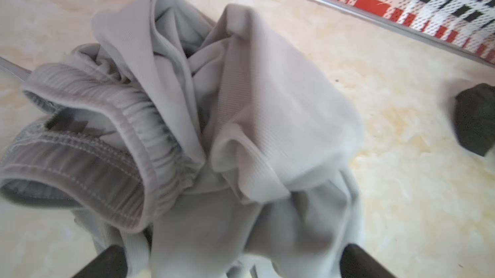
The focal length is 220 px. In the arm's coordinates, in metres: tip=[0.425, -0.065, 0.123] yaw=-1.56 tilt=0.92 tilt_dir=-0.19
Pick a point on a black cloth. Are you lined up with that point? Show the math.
Black cloth: pixel (486, 125)
Going straight down, the gripper lands at: (210, 254)
Gap right in the image: about 0.391 m
Gap up in the image: about 0.140 m
Image right, in the arm's axes = (cos(yaw), sin(yaw)) = (cos(-1.56), sin(-1.56)) = (0.011, -1.000)
Image up, in the arm's axes = (-sin(yaw), cos(yaw)) = (1.000, 0.011)
Move = gap right * image right + gap up * image up = 0.391 * (0.011, -1.000) + 0.140 * (1.000, 0.011) = (0.144, -0.389) m
New position = tip + move = (0.425, -0.065) + (0.144, -0.389) = (0.569, -0.454) m
Distance to move = sqrt(0.144^2 + (-0.389)^2) = 0.415 m
Lined up (within 0.02 m)? 0.415 >= 0.02, so no
